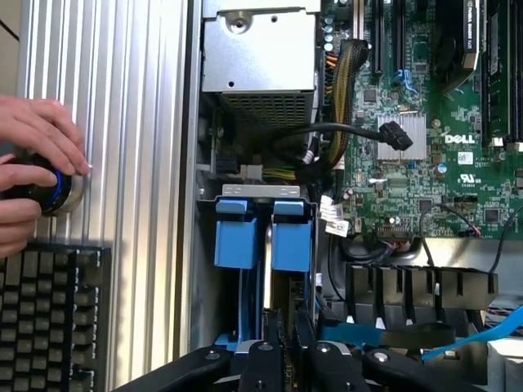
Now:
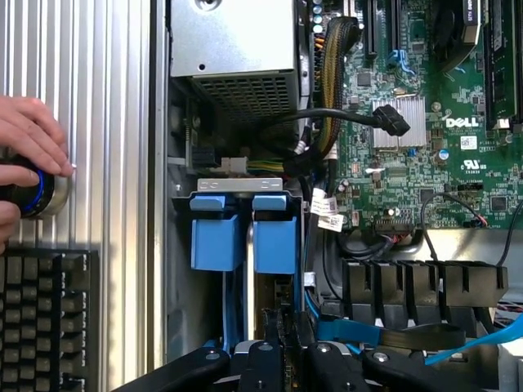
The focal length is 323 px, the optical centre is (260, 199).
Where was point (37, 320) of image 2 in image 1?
[51, 312]
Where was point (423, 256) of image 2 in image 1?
[421, 262]
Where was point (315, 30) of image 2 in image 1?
[326, 48]
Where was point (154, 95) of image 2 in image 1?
[187, 108]
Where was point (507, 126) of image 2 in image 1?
[500, 144]
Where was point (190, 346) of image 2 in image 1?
[205, 339]
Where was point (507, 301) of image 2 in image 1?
[497, 307]
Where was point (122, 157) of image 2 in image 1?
[136, 159]
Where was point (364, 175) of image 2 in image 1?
[368, 185]
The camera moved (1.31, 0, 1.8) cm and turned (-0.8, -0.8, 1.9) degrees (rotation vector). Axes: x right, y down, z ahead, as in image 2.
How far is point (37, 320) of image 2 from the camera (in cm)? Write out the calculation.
In image 1: (51, 312)
Lens distortion: small
With the camera's turn undone = (51, 312) rotated by (0.8, 0.8, -1.9) degrees = (62, 313)
Disparity in x = 62 - 37 = 25 px
Pixels from centre = 62 - 260 = -198 px
Depth = (focal length × move right - pixels from centre × move ahead) / disparity = (323 × 1.31 - (-198) × 1.8) / 25 = (423.13 - (-356.4)) / 25 = 779.53 / 25 = 31.2 cm
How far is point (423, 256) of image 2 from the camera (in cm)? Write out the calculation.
In image 1: (421, 262)
Lens distortion: small
With the camera's turn undone = (421, 262) rotated by (0.8, 0.8, -1.9) degrees = (428, 252)
Disparity in x = 428 - 423 = 5 px, too small to triangulate
Depth by eye ≈ 29.4 cm
